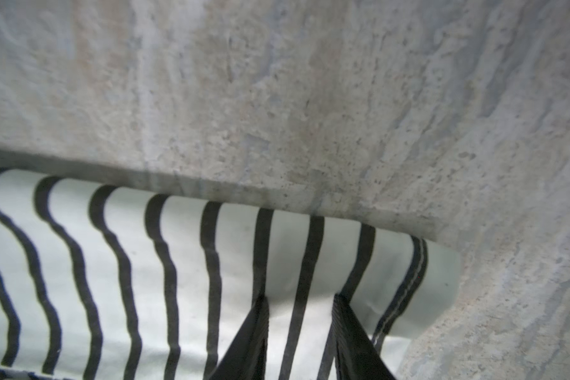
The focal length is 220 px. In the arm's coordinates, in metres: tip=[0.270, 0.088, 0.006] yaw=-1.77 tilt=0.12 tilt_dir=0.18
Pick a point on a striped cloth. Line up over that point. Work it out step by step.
Striped cloth: at (128, 277)
Where the gripper would land: (296, 308)
Offset right in the picture: about -0.070 m
Offset up in the picture: about 0.014 m
Picture right, in the arm's axes = (cos(yaw), sin(yaw)) = (cos(-1.77), sin(-1.77)) = (-0.198, -0.980)
Picture up, in the arm's axes = (-sin(yaw), cos(yaw)) = (0.980, -0.198)
Move = offset right * picture right + offset up * picture up = -0.070 * (-0.198, -0.980) + 0.014 * (0.980, -0.198) = (0.028, 0.066) m
Goal = tip + move = (0.270, 0.088) + (0.028, 0.066) = (0.298, 0.154) m
Length of the move = sqrt(0.028^2 + 0.066^2) = 0.072 m
Lined up already (within 0.02 m)? 0.072 >= 0.02, so no
